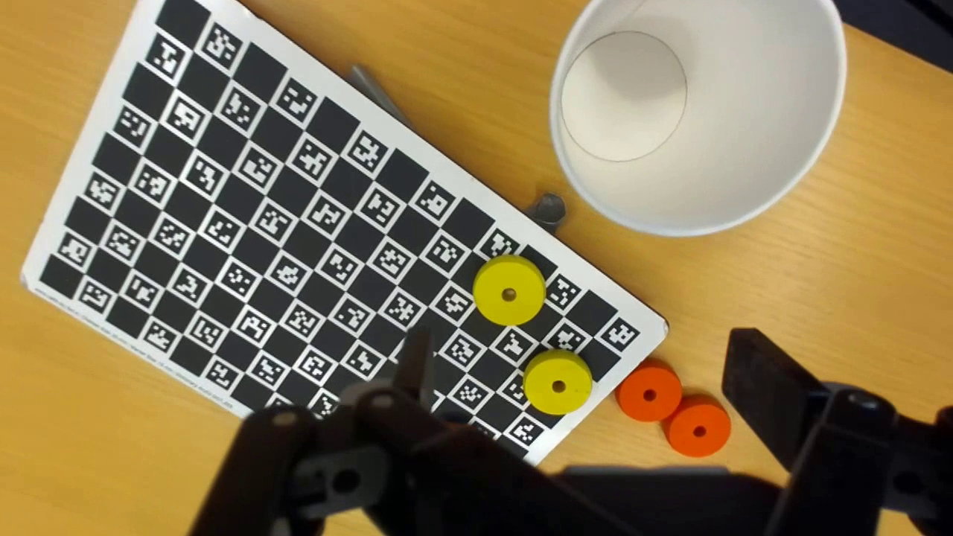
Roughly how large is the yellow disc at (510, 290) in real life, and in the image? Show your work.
Physical span ≈ 3.6 cm
Edges: (473, 290), (545, 290)
Apparent span = 545 − 473 = 72 px
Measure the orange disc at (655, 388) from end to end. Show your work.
Physical span ≈ 3.6 cm
Edges: (629, 415), (673, 371)
Apparent span = √((673 − 629)² + (415 − 371)²) = 62 px
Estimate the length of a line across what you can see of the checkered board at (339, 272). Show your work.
Physical span ≈ 30.0 cm
Edges: (87, 118), (580, 419)
Apparent span = √((580 − 87)² + (419 − 118)²) = 578 px
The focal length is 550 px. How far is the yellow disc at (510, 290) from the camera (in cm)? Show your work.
Distance from the camera = focal length × physical span ÷ apparent span = 550 × 3.6 ÷ 72 = 27.5 cm
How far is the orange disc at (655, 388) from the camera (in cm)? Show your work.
Distance from the camera = focal length × physical span ÷ apparent span = 550 × 3.6 ÷ 62 = 31.9 cm
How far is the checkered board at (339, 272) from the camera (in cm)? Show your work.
Distance from the camera = focal length × physical span ÷ apparent span = 550 × 30.0 ÷ 578 = 28.5 cm
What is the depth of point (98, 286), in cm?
30.2
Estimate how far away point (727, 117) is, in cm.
22.7
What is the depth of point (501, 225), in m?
0.27
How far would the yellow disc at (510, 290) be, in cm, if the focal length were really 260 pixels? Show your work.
Distance from the camera = focal length × physical span ÷ apparent span = 260 × 3.6 ÷ 72 = 13.0 cm
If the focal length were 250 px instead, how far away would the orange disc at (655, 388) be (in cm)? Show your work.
Distance from the camera = focal length × physical span ÷ apparent span = 250 × 3.6 ÷ 62 = 14.5 cm
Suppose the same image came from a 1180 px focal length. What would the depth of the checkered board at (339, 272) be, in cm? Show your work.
Distance from the camera = focal length × physical span ÷ apparent span = 1180 × 30.0 ÷ 578 = 61.2 cm
